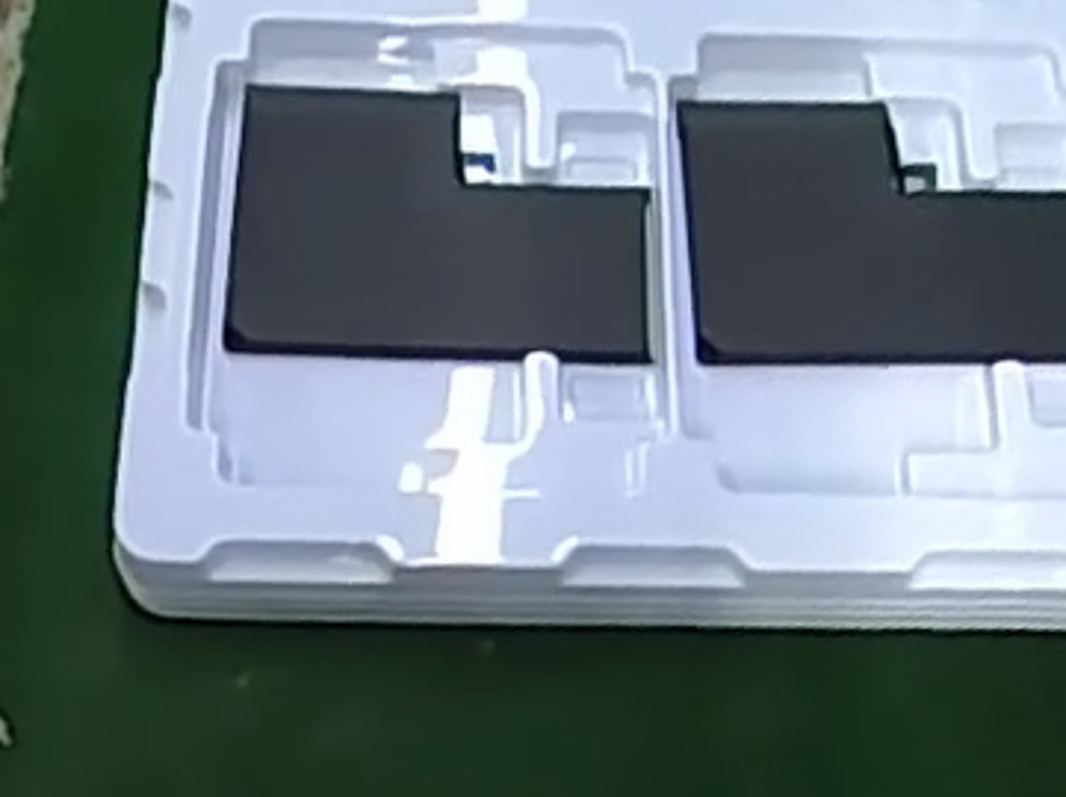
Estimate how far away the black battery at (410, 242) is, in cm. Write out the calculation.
Edge pixels: (232, 218), (647, 237)
Physical size ≈ 9.1 cm
Size in pixels = √((647 - 232)² + (237 - 218)²) = 415 px
Focal length ≈ 1780 px
Distance from the camera = focal length · physical size / size in pixels = 1780 · 9.1 / 415 = 39.0 cm
